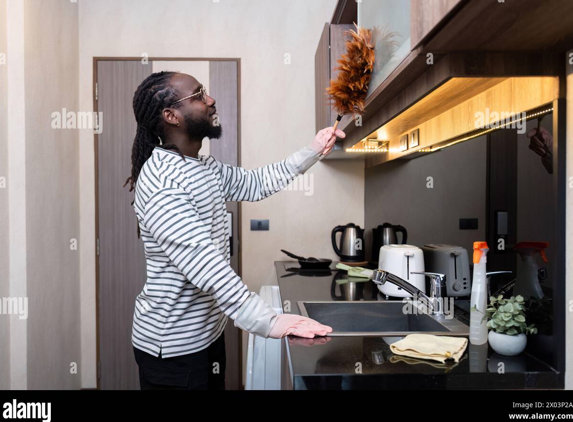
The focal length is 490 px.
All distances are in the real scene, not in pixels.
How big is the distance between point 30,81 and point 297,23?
1.50 m

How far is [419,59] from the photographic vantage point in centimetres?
102

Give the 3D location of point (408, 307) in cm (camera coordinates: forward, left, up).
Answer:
(173, -43, -34)

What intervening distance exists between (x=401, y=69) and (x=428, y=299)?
79cm

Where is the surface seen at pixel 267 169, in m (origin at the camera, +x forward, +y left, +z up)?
(1.87, 0.07, 0.16)

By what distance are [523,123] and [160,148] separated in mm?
1022

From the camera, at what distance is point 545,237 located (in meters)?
1.11

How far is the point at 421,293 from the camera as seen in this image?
5.20ft

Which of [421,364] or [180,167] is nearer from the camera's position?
[421,364]

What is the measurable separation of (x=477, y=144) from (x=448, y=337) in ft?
2.02

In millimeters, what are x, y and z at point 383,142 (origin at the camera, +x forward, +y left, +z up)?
(2459, -485, 343)

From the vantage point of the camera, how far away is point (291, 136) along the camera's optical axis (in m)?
2.94

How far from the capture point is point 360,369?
106cm

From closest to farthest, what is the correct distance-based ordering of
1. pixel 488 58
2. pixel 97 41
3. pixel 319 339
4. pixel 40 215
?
pixel 488 58
pixel 319 339
pixel 40 215
pixel 97 41

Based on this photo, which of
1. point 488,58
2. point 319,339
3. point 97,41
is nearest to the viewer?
point 488,58

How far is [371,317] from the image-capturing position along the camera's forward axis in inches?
70.0

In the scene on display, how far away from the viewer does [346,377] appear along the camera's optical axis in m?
1.04

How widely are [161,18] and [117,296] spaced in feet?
5.43

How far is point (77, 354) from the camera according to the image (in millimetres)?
2871

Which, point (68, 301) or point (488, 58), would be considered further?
point (68, 301)

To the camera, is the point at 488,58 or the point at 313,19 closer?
the point at 488,58

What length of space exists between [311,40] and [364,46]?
5.13 feet

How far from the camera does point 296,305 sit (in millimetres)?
1795
